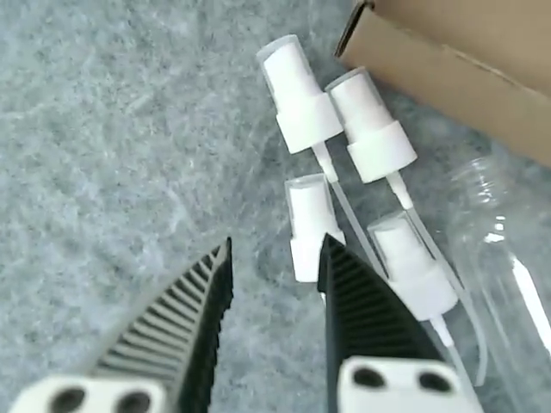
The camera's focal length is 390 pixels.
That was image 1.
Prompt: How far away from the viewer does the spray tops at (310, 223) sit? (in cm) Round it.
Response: It's roughly 15 centimetres from the lens.

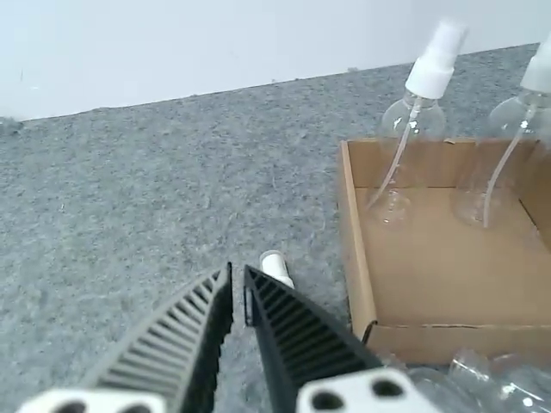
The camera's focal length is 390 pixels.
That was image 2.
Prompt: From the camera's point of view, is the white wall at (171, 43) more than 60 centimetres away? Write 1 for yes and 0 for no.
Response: 0

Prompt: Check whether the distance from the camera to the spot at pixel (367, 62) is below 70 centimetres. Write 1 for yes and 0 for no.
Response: 1

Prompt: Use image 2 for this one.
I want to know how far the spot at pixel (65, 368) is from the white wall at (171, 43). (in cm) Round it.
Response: Best guess: 31 centimetres.

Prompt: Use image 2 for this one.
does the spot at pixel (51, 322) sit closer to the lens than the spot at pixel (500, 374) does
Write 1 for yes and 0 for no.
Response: 0

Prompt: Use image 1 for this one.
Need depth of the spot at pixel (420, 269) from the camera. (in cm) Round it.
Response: The camera is 15 centimetres from the spot at pixel (420, 269).

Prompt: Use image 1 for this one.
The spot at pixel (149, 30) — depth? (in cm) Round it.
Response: 16 centimetres, roughly.

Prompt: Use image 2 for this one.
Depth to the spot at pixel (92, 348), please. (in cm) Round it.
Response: That's 23 centimetres.

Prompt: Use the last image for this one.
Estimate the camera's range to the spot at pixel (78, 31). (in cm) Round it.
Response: Somewhere near 38 centimetres.

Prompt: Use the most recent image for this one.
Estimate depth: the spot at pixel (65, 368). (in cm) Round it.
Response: About 22 centimetres.

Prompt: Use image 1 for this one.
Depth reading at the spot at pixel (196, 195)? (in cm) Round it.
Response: Depth: 16 centimetres.

